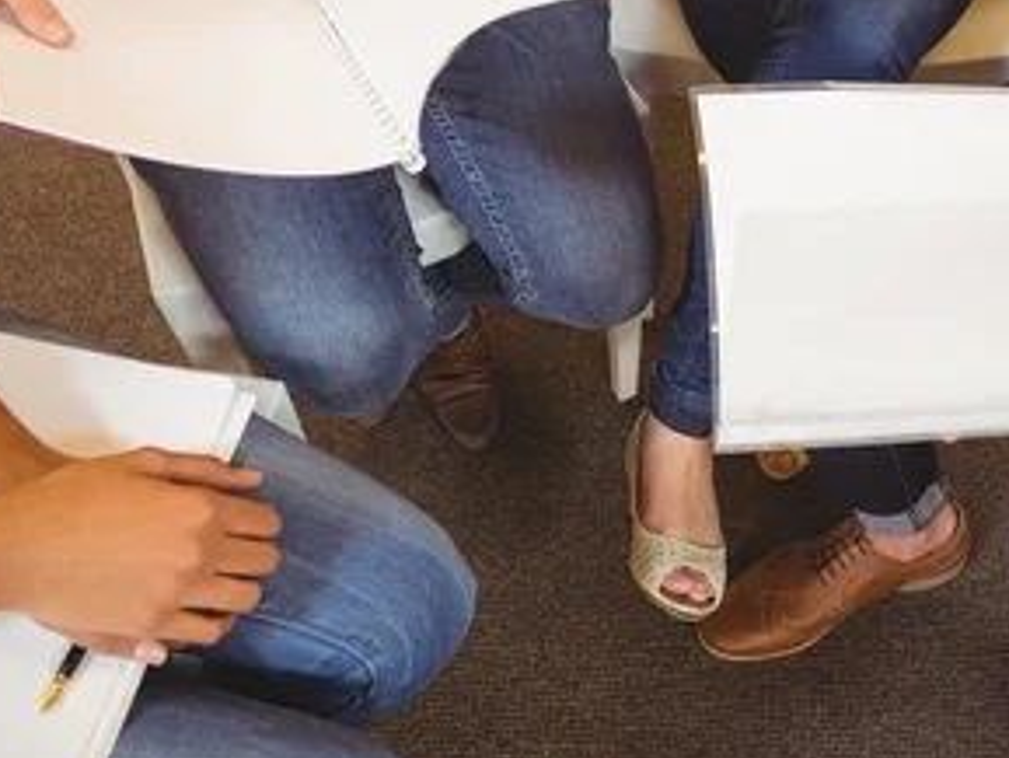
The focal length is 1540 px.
Exceeds 10 cm in width: the tan open-toe sandal? -> nope
Find which of the blank page seen at [930, 263] and the tan open-toe sandal lies farther from the camera. -> tan open-toe sandal
